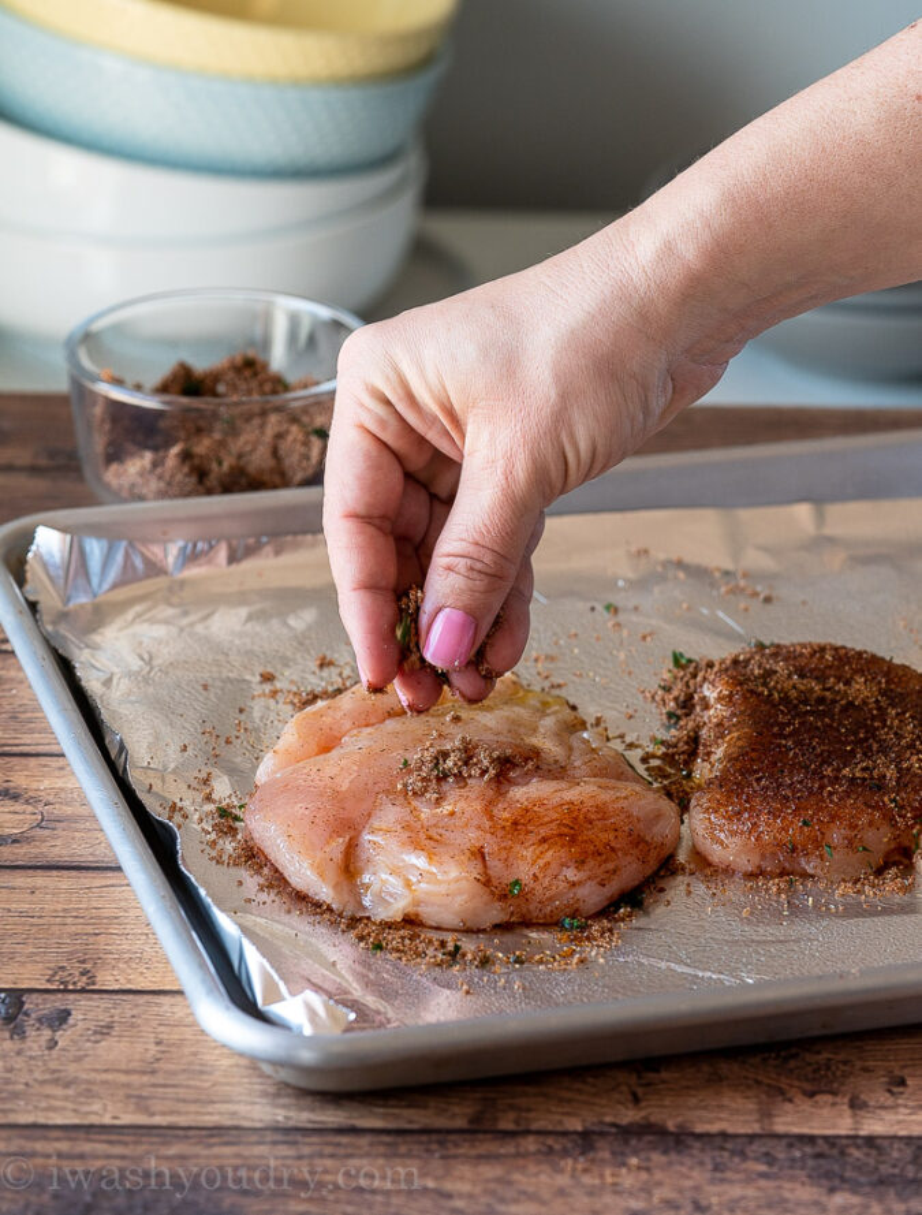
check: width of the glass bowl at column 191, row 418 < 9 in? Yes
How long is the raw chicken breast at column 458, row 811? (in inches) 5.7 in
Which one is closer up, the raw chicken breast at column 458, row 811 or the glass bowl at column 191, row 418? The raw chicken breast
